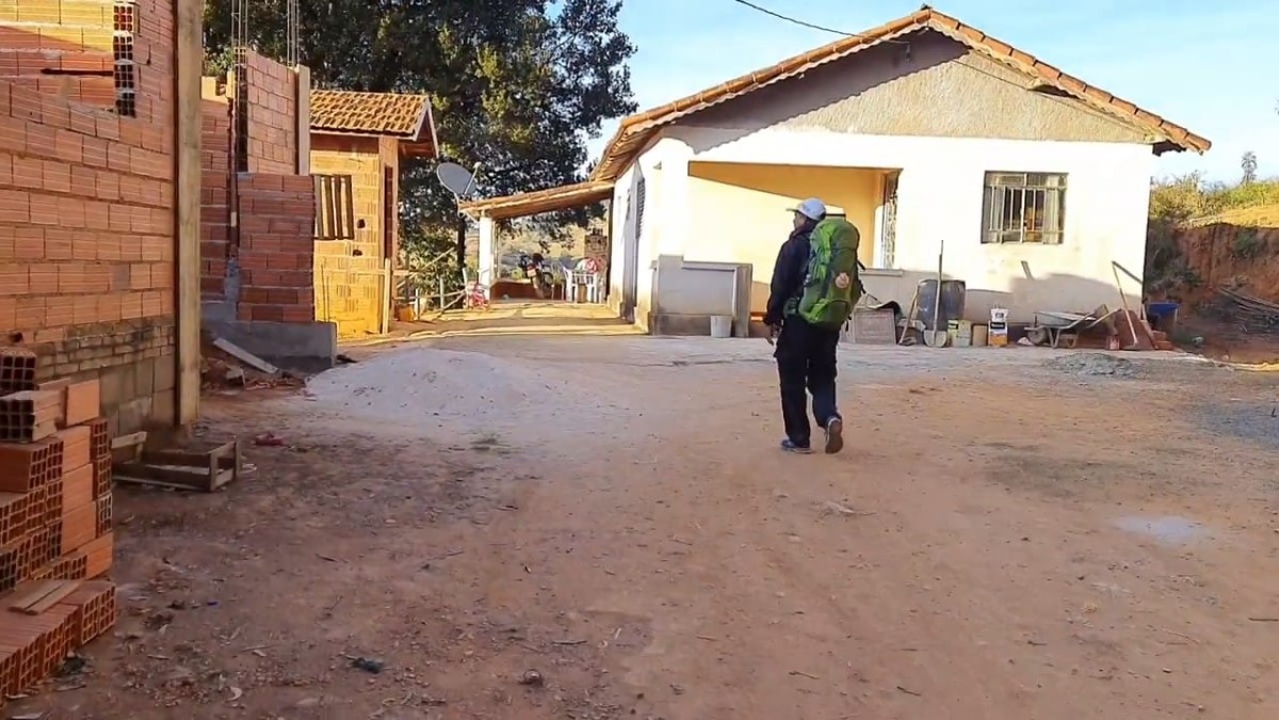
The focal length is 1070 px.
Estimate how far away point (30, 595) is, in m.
3.041
